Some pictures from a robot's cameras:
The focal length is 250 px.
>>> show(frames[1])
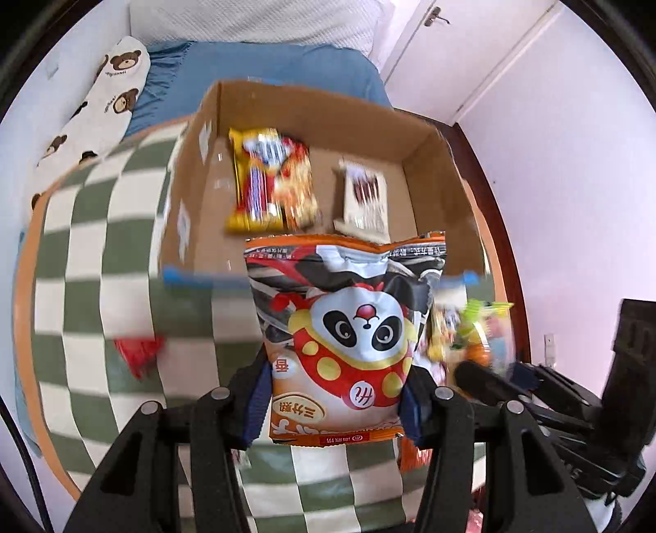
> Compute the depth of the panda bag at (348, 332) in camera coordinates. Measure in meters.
Around 0.084 m.
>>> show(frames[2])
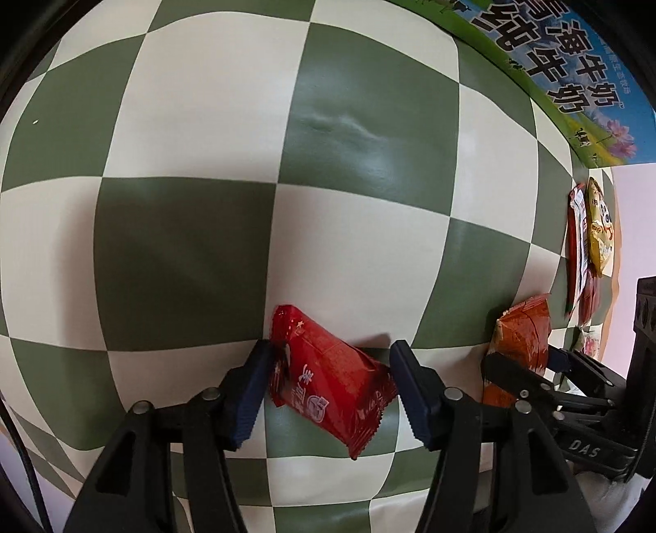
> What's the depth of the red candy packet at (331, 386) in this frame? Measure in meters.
Around 0.090 m.
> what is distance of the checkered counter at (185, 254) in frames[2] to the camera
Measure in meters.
Around 0.081 m.
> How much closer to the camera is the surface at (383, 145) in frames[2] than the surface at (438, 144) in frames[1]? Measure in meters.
0.227 m.
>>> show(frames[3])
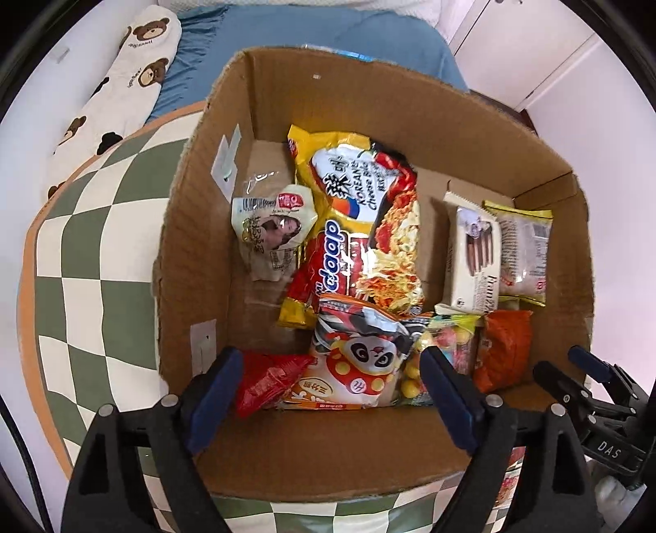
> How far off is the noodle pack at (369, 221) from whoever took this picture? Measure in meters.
Around 0.171 m.
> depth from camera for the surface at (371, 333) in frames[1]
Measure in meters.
Around 0.084 m.
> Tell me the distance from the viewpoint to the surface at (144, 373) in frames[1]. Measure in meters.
Around 0.224 m.
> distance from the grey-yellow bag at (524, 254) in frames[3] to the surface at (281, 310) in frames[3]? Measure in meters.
Around 0.234 m.
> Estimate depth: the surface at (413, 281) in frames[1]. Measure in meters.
Around 0.084 m.
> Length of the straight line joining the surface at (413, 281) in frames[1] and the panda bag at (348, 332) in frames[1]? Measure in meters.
Around 0.029 m.
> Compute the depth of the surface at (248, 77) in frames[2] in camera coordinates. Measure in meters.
Around 0.068 m.
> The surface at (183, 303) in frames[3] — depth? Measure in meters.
Around 0.109 m.
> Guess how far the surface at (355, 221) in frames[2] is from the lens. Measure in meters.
Around 0.095 m.
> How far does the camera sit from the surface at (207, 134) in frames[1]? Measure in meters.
Around 0.258 m.
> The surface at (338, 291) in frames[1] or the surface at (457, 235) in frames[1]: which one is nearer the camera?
The surface at (338, 291) in frames[1].
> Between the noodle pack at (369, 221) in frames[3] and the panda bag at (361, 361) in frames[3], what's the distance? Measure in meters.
Around 0.096 m.
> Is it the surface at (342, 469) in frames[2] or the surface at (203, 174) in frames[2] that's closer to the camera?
The surface at (203, 174) in frames[2].
